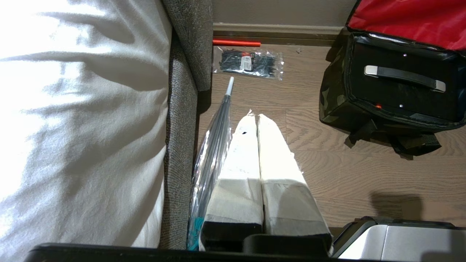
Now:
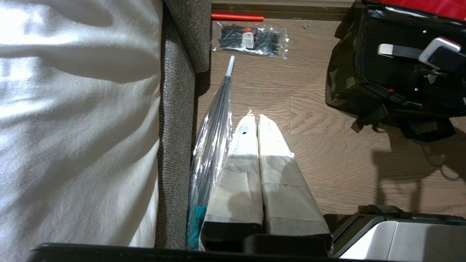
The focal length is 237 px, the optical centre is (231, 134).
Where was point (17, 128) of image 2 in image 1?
[67, 113]
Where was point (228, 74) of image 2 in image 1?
[228, 93]
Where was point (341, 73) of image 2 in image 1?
[332, 92]
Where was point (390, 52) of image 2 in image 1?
[375, 73]
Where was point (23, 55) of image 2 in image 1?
[74, 60]
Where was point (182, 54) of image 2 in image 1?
[186, 73]
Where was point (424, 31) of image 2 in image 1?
[404, 55]
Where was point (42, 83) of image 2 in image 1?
[85, 81]
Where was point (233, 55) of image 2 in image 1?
[232, 76]
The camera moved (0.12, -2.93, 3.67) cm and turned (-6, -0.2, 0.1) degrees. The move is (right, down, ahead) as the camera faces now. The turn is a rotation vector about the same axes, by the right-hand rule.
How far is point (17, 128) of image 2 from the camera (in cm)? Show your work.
In image 1: (67, 113)
Lens distortion: small
Without the rotation = (67, 113) rotated by (6, 0.2, -0.1) degrees = (66, 88)
Disparity in x = 66 - 17 = 49 px
Pixels from centre = 66 - 231 = -165 px
Depth = (focal length × move right - pixels from centre × move ahead) / disparity = (237 × 0.12 - (-165) × 3.67) / 49 = (28.44 - (-605.55)) / 49 = 633.99 / 49 = 12.9 cm
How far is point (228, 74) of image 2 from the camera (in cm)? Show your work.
In image 1: (228, 93)
Lens distortion: small
Without the rotation = (228, 93) rotated by (6, 0.2, -0.1) degrees = (229, 67)
Disparity in y = 67 - 74 = -7 px, too small to triangulate
Estimated depth ≈ 69.6 cm
